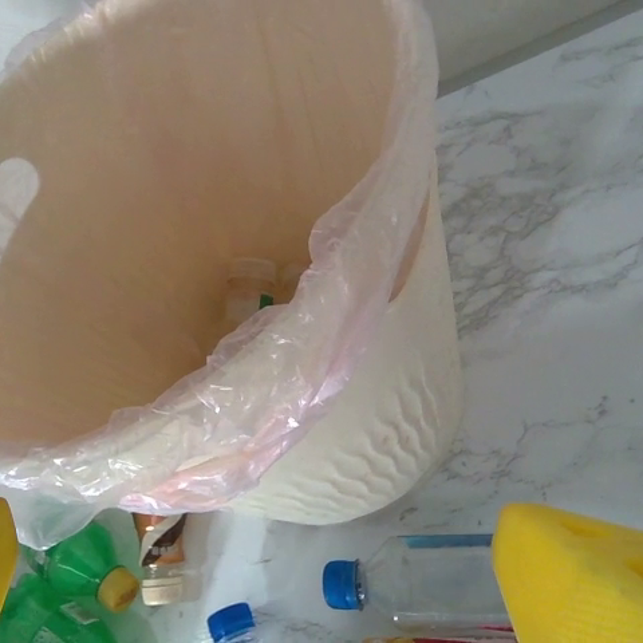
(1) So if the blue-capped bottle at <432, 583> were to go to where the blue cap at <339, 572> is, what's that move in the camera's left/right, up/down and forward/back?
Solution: left 59 millimeters, up 4 millimeters, forward 8 millimeters
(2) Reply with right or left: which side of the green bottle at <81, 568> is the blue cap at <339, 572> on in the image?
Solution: right
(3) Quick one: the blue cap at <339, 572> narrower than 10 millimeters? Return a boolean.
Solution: false
